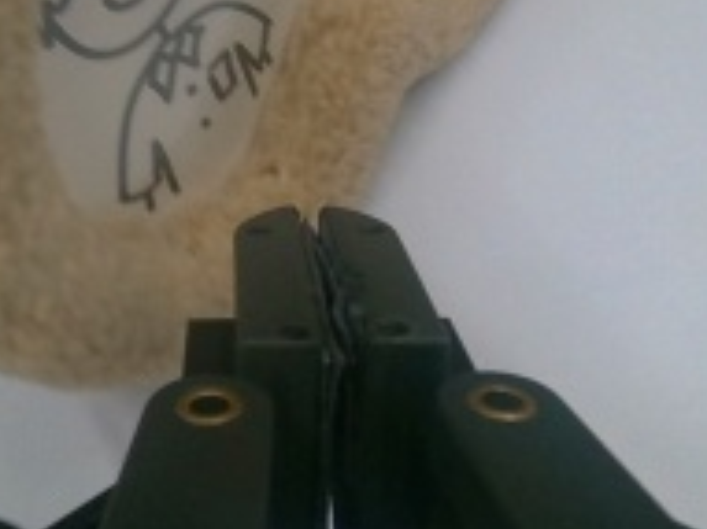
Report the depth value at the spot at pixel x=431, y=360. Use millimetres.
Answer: 81
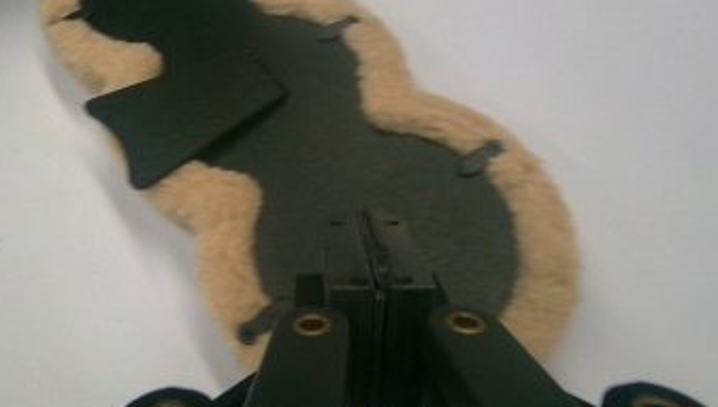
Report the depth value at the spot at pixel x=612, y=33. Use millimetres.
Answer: 254
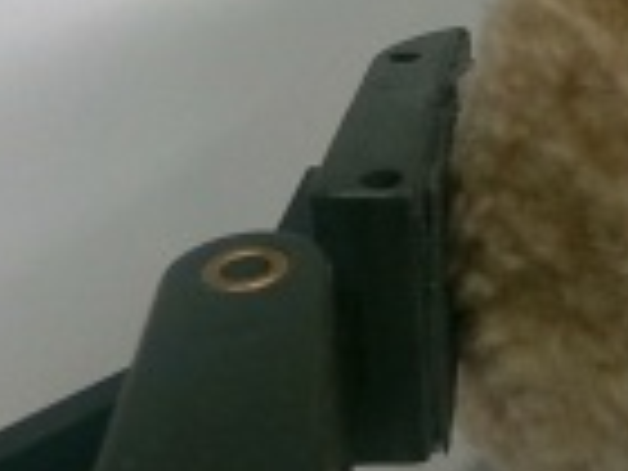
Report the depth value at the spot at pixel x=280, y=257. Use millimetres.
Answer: 80
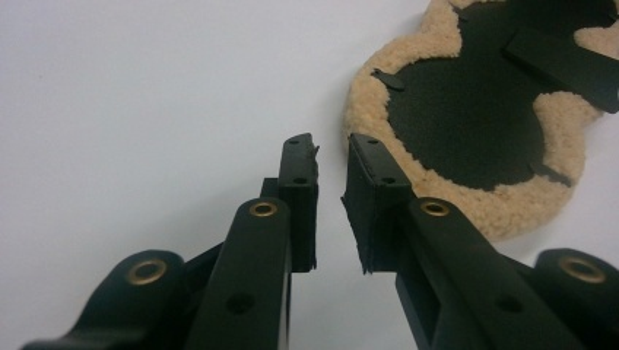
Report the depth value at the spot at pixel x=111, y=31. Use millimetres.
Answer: 204
